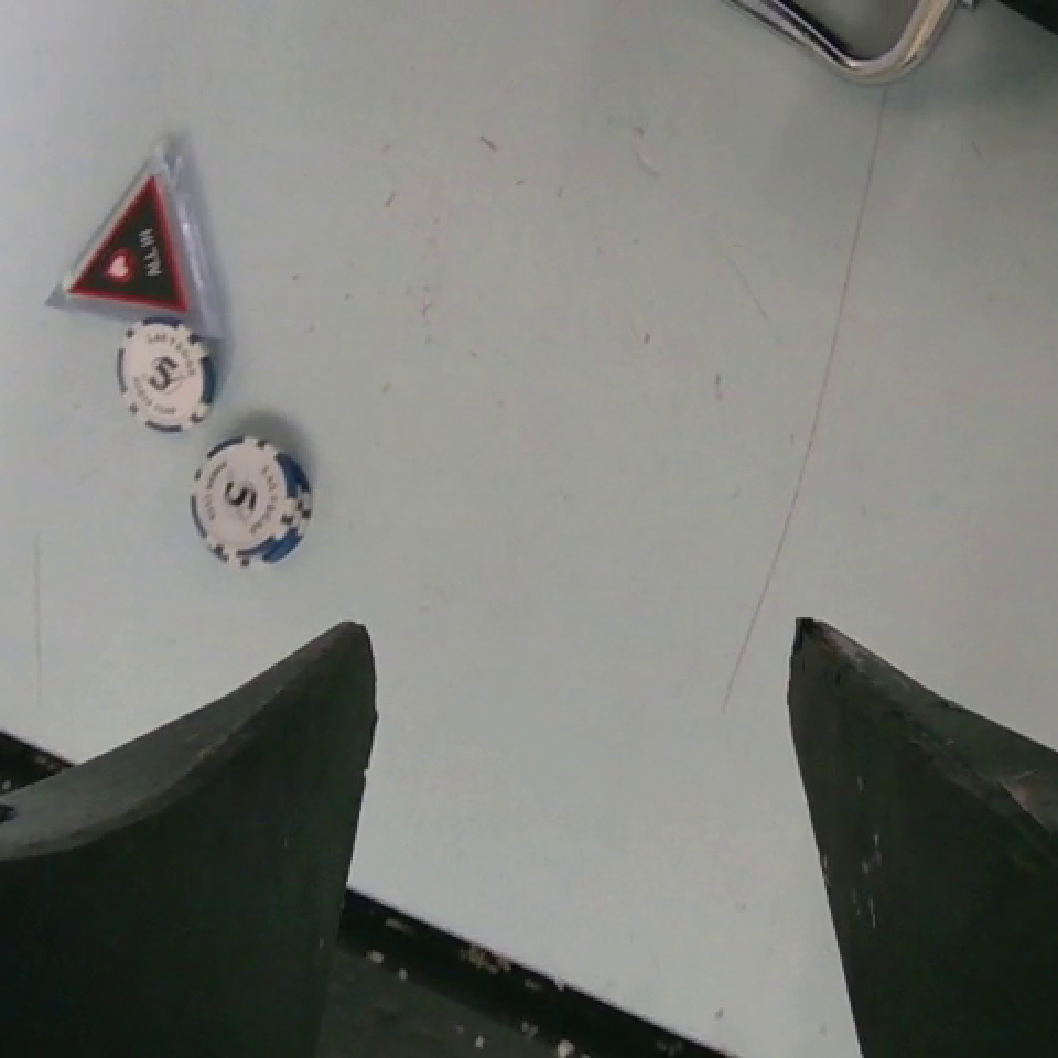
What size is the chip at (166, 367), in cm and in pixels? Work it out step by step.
Real size ≈ 3.9 cm
Edge pixels: (166, 318), (166, 430)
Size in the image = 430 - 318 = 112 px
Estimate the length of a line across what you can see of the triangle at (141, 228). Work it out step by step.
Real size ≈ 4.7 cm
Edge pixels: (126, 303), (152, 174)
Size in the image = sqrt((152 - 126)^2 + (303 - 174)^2) = 132 px
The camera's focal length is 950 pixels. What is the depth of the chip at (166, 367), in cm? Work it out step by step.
Distance = focal length * real size / size in the image = 950 * 3.9 / 112 = 33.1 cm
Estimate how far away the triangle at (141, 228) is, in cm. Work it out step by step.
Distance = focal length * real size / size in the image = 950 * 4.7 / 132 = 33.8 cm
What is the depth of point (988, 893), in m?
0.077
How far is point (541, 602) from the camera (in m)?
0.292
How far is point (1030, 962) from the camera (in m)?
0.069
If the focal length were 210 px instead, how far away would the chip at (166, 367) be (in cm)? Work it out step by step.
Distance = focal length * real size / size in the image = 210 * 3.9 / 112 = 7.3 cm
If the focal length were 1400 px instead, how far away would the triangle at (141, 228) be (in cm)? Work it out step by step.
Distance = focal length * real size / size in the image = 1400 * 4.7 / 132 = 49.8 cm
